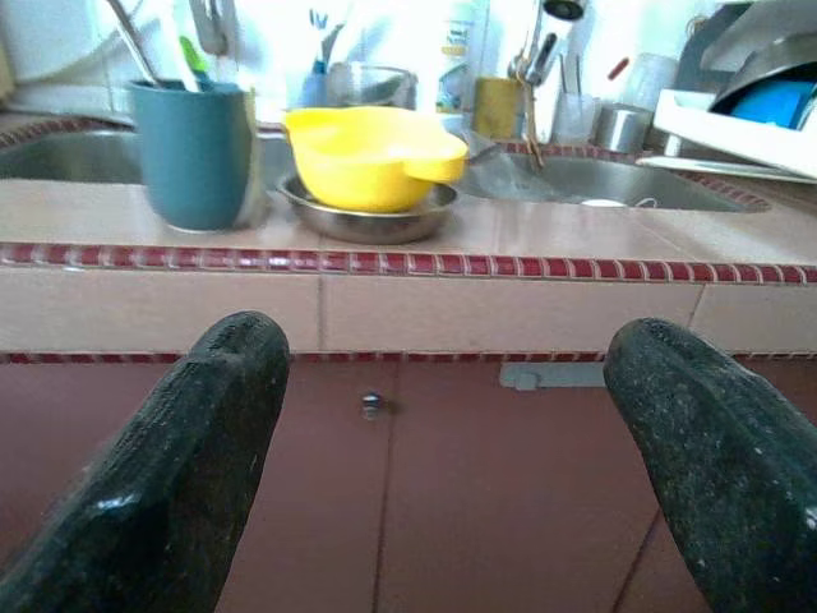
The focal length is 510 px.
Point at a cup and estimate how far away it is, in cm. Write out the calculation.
Location: (199, 147)
Opposite edges: (191, 92), (212, 230)
Size in the image = √((212 - 191)² + (230 - 92)²) = 140 px
Actual size ≈ 9.1 cm
Depth = focal length · actual size / size in the image = 510 · 9.1 / 140 = 33.1 cm
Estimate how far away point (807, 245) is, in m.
0.448
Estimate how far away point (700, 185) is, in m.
0.705
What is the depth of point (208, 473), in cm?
6.5
